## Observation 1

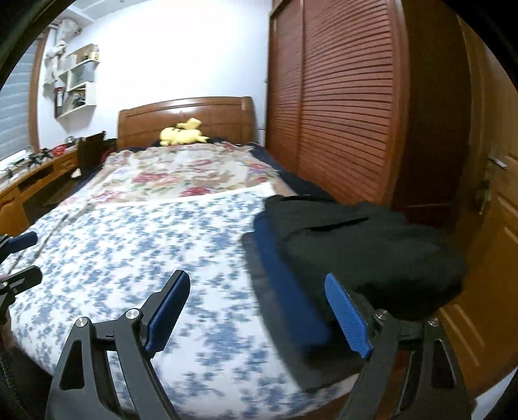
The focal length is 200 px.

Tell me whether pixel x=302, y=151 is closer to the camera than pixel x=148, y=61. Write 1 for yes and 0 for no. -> 1
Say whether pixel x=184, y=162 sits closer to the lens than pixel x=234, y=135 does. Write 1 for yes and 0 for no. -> 1
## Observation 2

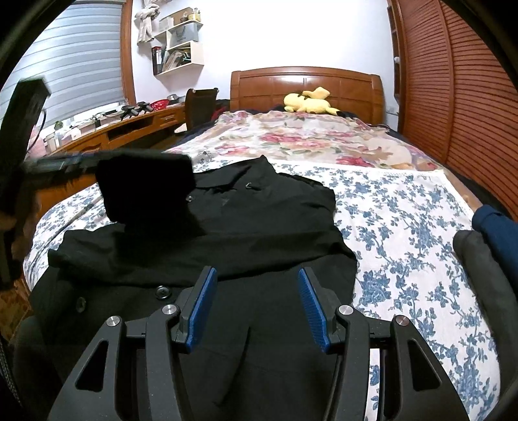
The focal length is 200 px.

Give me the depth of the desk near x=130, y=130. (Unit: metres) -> 1.218
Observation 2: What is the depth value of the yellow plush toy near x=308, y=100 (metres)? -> 1.385
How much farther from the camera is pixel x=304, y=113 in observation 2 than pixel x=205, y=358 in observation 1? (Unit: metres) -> 1.173
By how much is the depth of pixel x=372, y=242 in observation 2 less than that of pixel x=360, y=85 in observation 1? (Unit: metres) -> 0.225
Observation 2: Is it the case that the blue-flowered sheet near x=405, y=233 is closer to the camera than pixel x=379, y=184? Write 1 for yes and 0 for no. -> 1
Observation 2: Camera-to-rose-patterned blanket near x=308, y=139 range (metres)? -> 0.971
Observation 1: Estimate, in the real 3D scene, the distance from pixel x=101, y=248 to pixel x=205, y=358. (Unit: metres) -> 0.408
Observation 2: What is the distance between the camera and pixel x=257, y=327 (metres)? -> 0.185
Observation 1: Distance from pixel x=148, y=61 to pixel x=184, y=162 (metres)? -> 1.367
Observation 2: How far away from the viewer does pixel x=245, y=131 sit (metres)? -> 1.173
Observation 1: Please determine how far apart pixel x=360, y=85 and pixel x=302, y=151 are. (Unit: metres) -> 0.538
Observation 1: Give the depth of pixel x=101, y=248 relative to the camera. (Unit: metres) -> 0.422
